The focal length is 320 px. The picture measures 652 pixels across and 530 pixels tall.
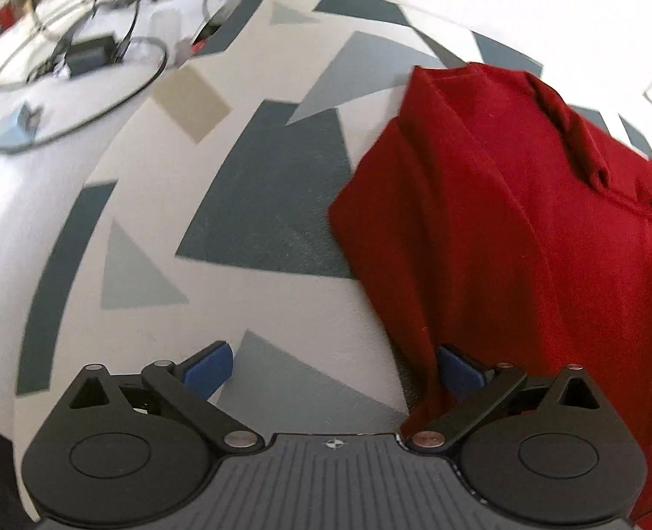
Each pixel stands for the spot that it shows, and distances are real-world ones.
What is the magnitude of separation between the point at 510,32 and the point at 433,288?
1.229 ft

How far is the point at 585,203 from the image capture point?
0.184 metres

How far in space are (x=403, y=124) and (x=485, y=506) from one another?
19.3 centimetres

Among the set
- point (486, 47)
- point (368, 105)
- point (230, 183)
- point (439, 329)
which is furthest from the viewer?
point (486, 47)

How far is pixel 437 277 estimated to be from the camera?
0.490ft

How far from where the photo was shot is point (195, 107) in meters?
0.203

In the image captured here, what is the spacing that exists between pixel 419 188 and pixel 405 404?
0.111 metres

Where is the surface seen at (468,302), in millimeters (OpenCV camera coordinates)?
(70, 18, 146)

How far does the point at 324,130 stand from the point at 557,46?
36.2cm

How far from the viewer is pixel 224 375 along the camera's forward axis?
125 mm

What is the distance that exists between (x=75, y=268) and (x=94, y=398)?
0.114 metres

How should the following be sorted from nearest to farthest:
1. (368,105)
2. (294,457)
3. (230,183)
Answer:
(294,457) < (230,183) < (368,105)

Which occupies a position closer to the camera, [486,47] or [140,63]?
[140,63]

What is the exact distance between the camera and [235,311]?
157mm

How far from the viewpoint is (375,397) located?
0.475 ft

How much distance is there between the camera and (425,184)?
0.161m

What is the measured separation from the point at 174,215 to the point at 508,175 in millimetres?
211

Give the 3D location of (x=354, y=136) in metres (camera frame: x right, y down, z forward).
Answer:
(0.019, -0.085, 0.201)

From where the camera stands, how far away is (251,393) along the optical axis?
144 mm

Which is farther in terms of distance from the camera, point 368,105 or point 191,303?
point 368,105

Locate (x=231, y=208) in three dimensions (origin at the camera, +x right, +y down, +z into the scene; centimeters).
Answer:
(-5.5, -3.3, 17.9)

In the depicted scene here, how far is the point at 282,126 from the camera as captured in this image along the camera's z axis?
203 millimetres

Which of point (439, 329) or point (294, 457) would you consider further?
point (439, 329)
